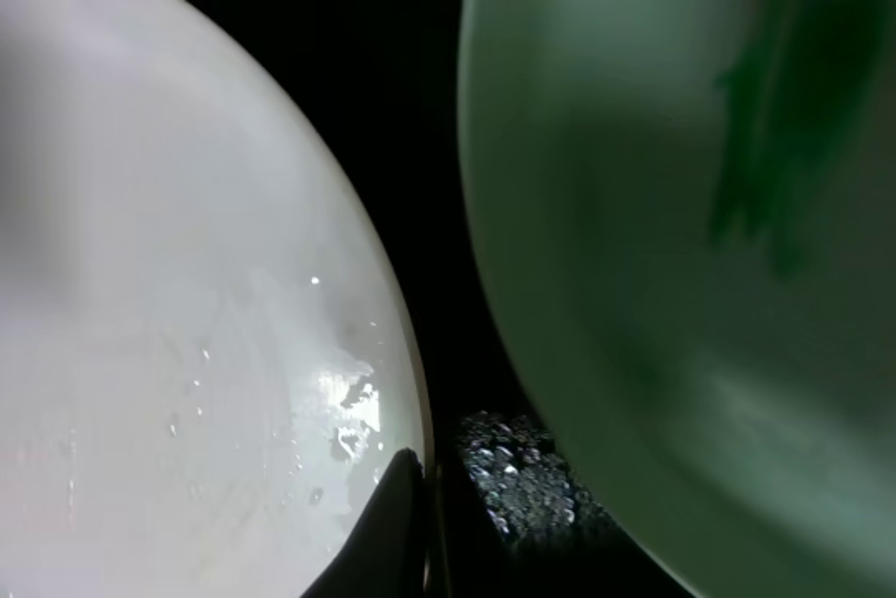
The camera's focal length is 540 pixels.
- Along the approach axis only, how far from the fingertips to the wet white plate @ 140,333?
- 1.3in.
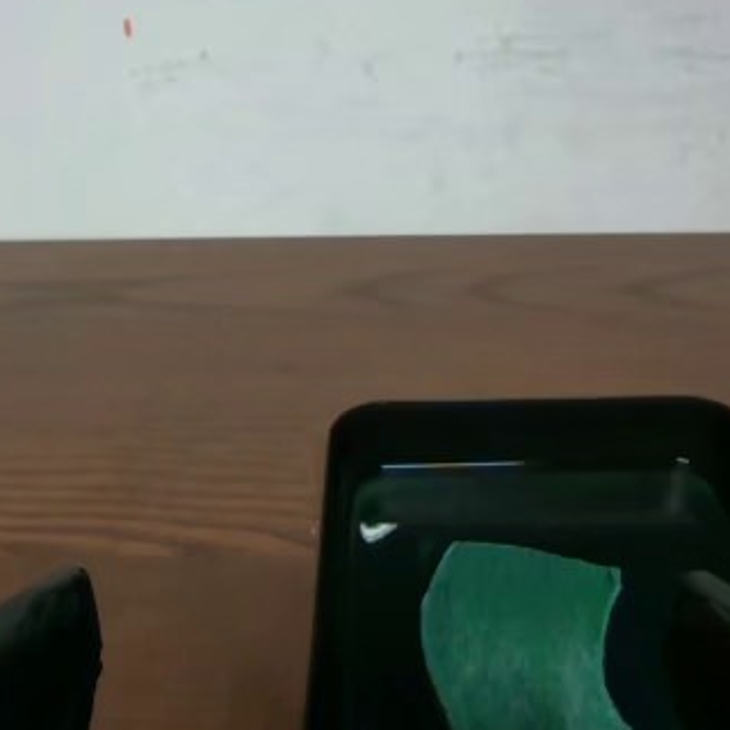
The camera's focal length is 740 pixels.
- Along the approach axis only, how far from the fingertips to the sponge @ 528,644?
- 4.1in.
